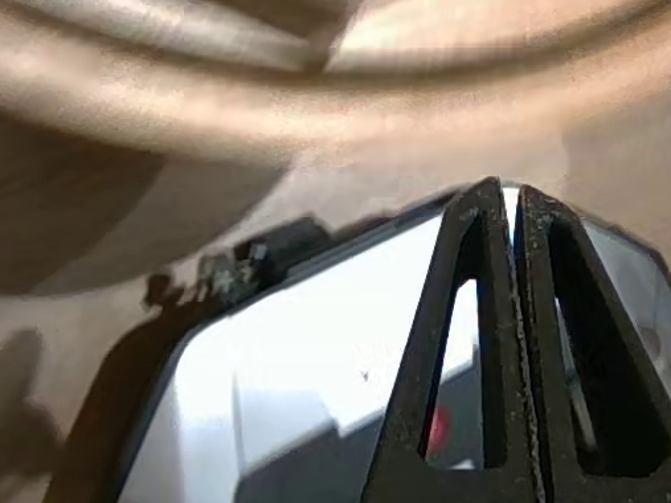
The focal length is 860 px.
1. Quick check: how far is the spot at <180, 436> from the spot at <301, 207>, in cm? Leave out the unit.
36.1
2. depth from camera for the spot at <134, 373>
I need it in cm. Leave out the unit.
82.5
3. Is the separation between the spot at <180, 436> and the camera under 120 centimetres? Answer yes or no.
yes
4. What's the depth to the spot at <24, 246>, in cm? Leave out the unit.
79.7
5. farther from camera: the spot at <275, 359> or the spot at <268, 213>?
spot at <268, 213>
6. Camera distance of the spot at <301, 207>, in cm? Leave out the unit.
86.9
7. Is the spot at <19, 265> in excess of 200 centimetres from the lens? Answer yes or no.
no
